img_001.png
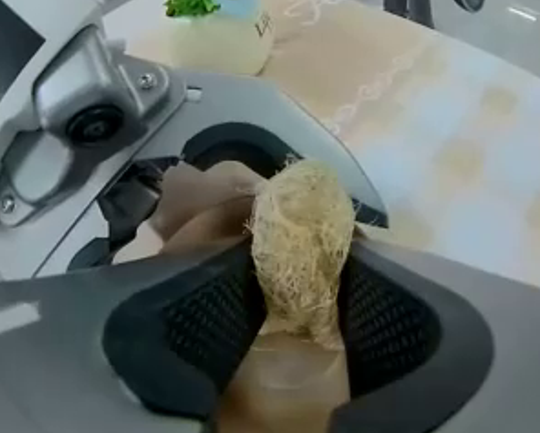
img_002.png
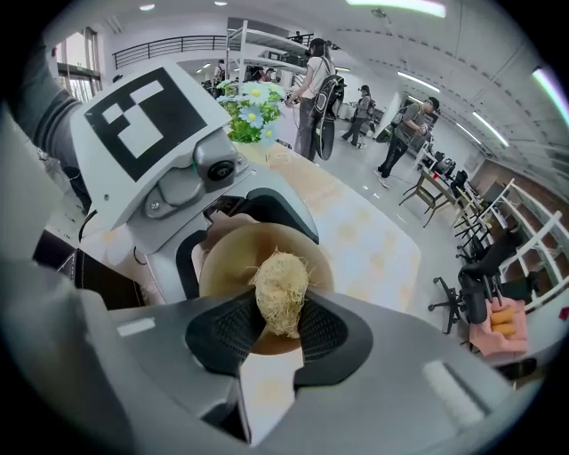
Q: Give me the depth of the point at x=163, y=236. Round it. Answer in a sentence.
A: In camera coordinates, the point at x=163, y=236 has a depth of 8 cm.
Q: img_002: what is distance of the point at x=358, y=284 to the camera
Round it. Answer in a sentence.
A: As far as I can tell, the point at x=358, y=284 is 17 cm from the camera.
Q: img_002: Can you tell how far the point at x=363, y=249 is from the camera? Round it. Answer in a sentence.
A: Along the camera's viewing axis, the point at x=363, y=249 is 20 cm out.
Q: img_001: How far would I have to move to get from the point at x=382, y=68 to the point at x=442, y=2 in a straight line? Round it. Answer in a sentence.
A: Between the point at x=382, y=68 and the point at x=442, y=2, the distance is 193 cm.
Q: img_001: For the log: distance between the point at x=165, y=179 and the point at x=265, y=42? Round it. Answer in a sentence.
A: From the point at x=165, y=179 to the point at x=265, y=42 it is 16 cm.
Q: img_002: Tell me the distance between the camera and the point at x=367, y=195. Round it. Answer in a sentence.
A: Along the camera's viewing axis, the point at x=367, y=195 is 176 cm out.
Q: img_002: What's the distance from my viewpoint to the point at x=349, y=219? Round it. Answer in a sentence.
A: The camera depth at the point at x=349, y=219 is 24 cm.
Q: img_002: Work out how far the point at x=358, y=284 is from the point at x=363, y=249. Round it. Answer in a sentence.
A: The estimated distance from the point at x=363, y=249 to the point at x=358, y=284 is 6 cm.
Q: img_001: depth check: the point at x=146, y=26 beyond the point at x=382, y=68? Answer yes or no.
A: Yes.
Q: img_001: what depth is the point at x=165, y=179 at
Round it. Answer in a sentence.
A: Along the camera's viewing axis, the point at x=165, y=179 is 22 cm out.
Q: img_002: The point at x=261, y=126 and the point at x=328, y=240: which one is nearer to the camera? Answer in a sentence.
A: Between the point at x=328, y=240 and the point at x=261, y=126, the nearer to the camera turns out to be the point at x=261, y=126.
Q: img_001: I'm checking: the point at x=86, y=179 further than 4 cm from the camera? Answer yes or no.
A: Yes.
